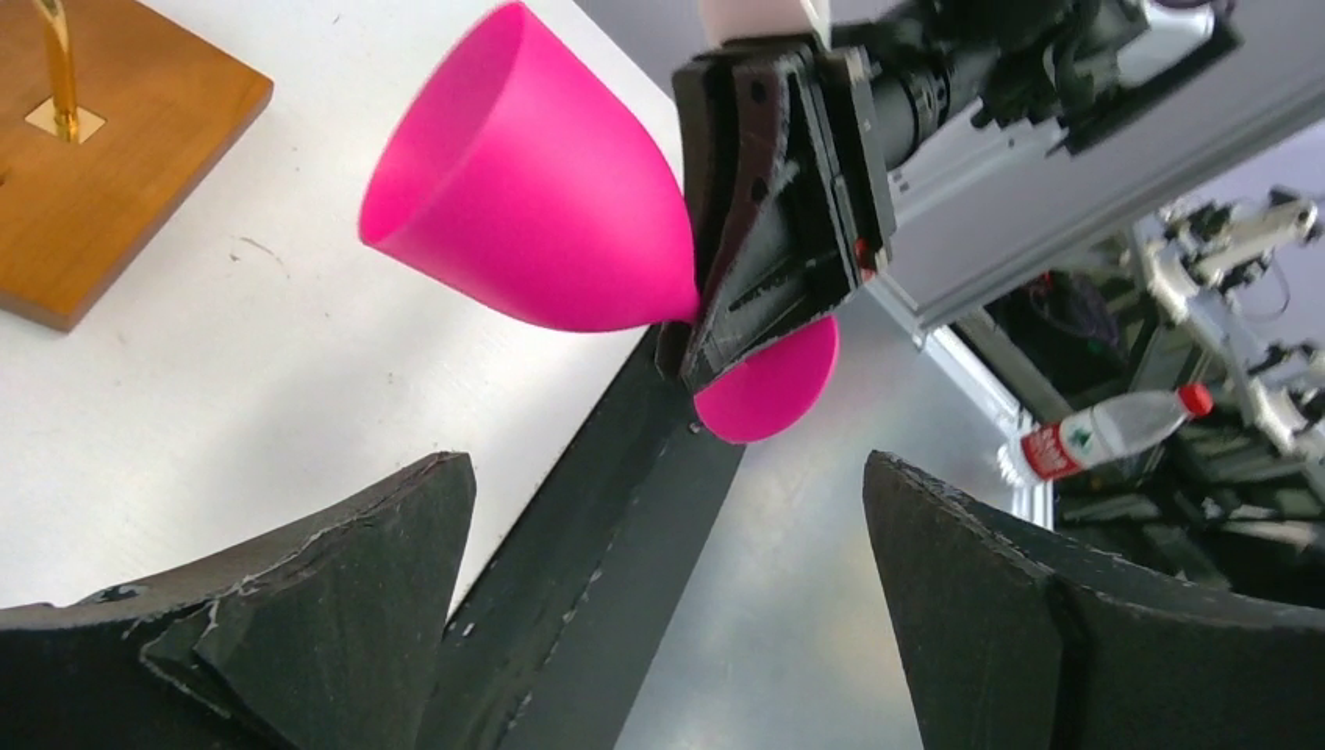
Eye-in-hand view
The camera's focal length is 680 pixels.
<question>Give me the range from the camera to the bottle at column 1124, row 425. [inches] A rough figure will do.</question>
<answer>About 30in</answer>
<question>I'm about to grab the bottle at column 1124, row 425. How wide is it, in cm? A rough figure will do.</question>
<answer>About 7cm</answer>
